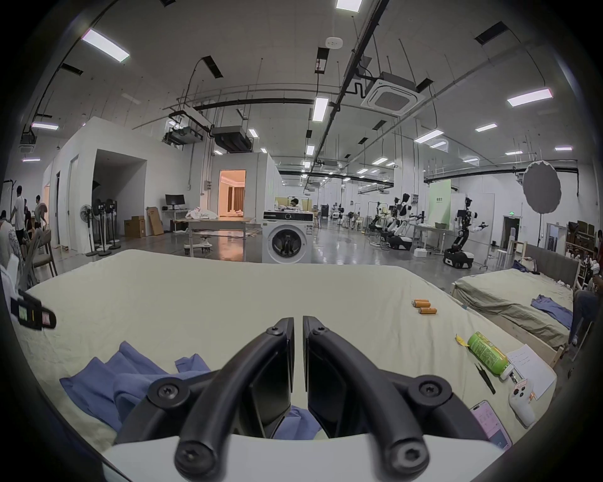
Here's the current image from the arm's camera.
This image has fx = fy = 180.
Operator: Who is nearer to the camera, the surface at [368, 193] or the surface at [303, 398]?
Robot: That's the surface at [303, 398].
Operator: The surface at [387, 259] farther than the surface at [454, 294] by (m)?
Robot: Looks like 2.37 m.
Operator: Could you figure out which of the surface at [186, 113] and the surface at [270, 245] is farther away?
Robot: The surface at [186, 113], I'd say.
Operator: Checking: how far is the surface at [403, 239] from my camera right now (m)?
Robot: Its depth is about 4.31 m.
